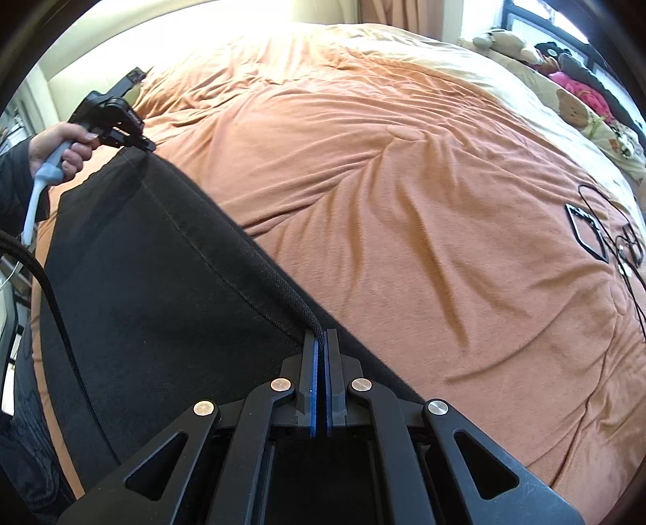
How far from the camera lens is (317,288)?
22.0cm

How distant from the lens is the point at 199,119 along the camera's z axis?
441 mm

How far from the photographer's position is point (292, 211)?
0.894 feet

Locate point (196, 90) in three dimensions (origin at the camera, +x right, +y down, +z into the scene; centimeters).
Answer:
(-33.0, -47.4, 46.0)

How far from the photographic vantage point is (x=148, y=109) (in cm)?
48.6

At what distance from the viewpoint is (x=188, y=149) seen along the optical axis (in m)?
0.358

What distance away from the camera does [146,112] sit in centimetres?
49.0

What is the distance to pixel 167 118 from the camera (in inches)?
17.75

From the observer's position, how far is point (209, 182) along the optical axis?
0.303 metres

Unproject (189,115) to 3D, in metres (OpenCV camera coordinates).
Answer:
(-0.323, -0.379, 0.454)

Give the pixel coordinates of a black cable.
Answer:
(52,298)

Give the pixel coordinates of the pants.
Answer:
(153, 283)
